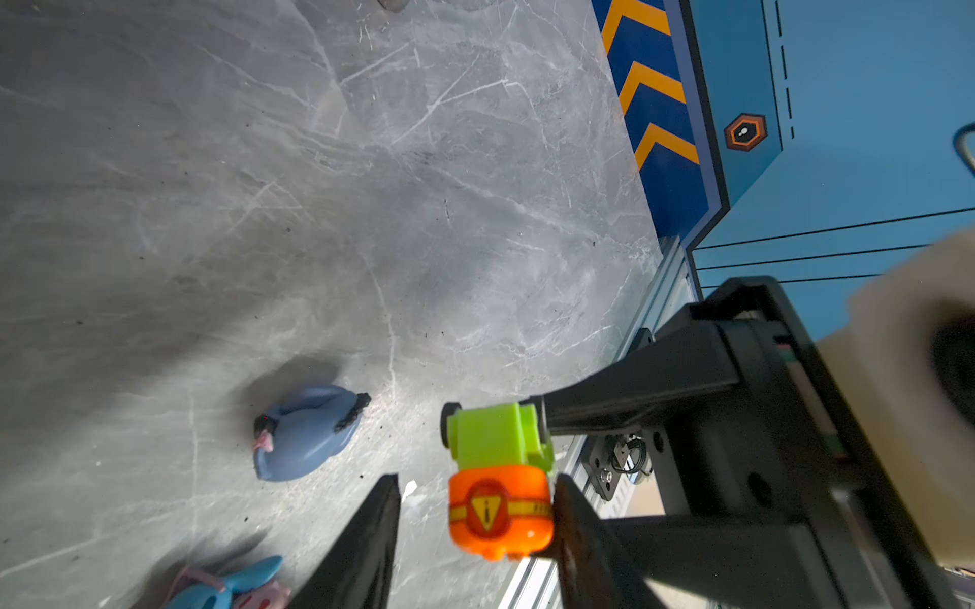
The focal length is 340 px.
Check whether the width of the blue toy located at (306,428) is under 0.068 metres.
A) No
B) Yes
B)

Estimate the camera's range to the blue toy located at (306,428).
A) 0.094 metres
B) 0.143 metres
B)

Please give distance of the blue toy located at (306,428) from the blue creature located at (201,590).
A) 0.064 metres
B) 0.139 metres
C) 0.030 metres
A)

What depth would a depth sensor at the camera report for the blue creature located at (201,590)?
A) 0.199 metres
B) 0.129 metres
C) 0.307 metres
B)

